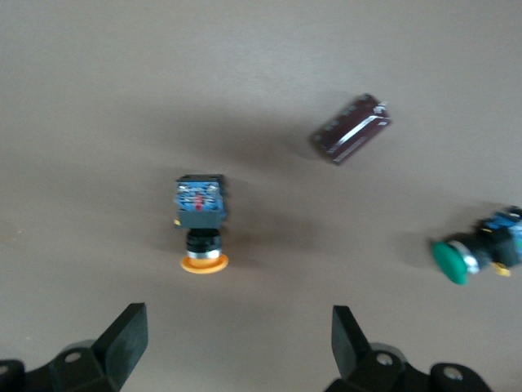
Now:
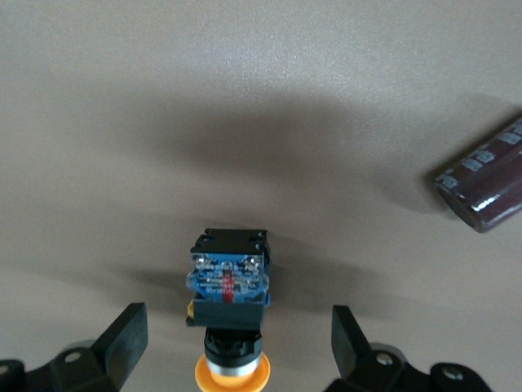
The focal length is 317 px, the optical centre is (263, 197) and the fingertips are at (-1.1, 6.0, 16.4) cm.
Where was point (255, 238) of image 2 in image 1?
[215, 176]
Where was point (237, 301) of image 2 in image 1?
[204, 210]
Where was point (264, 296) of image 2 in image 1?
[220, 209]
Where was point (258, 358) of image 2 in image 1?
[219, 250]
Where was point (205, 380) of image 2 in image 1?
[186, 264]
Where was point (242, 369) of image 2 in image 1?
[209, 253]
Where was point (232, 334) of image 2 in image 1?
[202, 232]
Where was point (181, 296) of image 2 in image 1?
[172, 219]
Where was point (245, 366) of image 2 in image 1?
[211, 252]
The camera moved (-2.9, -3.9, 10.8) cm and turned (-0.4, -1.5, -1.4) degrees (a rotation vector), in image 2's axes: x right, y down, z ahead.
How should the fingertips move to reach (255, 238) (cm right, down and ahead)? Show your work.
In image 1: (215, 176)
Lens distortion: small
With the camera's turn undone = (215, 176) rotated by (0.4, 1.5, 1.4) degrees = (224, 173)
Shift in y = 173 - 238 = -65 px
Pixels from centre = 173 - 197 = -24 px
Depth = (focal length * move down - pixels from centre * move ahead) / shift = (317 * (-3.9) - (-24) * 10.8) / (-65) = (-1236.3 - (-259.2)) / (-65) = -977.1 / (-65) = 15.0 cm
Right of the camera = (x - centre x) * depth / focal length = (255 - 263) * 15.0 / 317 = -0.4 cm
Down from the camera = (y - centre y) * depth / focal length = (238 - 197) * 15.0 / 317 = 1.9 cm
From the fingertips = (right, down, depth) - fingertips = (-0.4, 1.9, 15.0) - (-1.1, 6.0, 16.4) = (0.7, -4.1, -1.4) cm
Between the fingers? no
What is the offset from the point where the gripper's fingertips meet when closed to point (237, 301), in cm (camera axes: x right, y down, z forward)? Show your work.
In image 1: (204, 210)
Lens distortion: small
With the camera's turn undone = (204, 210) rotated by (0.4, 1.5, 1.4) degrees = (212, 206)
Shift in y = 206 - 301 = -95 px
Pixels from centre = 206 - 197 = 9 px
Depth = (focal length * move down - pixels from centre * move ahead) / shift = (317 * (-3.9) - 9 * 10.8) / (-95) = (-1236.3 - 97.2) / (-95) = -1333.5 / (-95) = 14.0 cm
Right of the camera = (x - centre x) * depth / focal length = (237 - 263) * 14.0 / 317 = -1.1 cm
Down from the camera = (y - centre y) * depth / focal length = (301 - 197) * 14.0 / 317 = 4.6 cm
From the fingertips = (right, down, depth) - fingertips = (-1.1, 4.6, 14.0) - (-1.1, 6.0, 16.4) = (0.0, -1.4, -2.4) cm
Between the fingers? maybe
